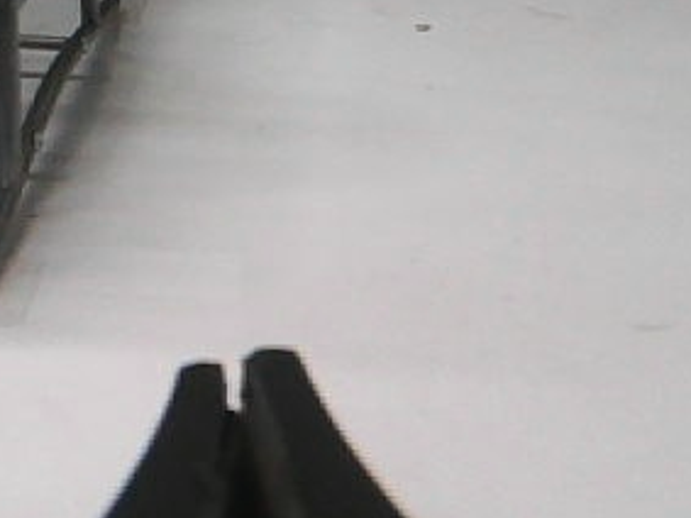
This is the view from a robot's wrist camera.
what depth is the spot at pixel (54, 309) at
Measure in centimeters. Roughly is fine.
43
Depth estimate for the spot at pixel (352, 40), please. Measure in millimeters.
638
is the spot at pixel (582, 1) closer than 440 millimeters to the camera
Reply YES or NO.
NO
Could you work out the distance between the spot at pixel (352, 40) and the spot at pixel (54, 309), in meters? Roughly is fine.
0.27
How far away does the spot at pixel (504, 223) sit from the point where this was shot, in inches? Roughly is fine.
20
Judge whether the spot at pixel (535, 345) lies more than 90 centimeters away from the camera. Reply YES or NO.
NO
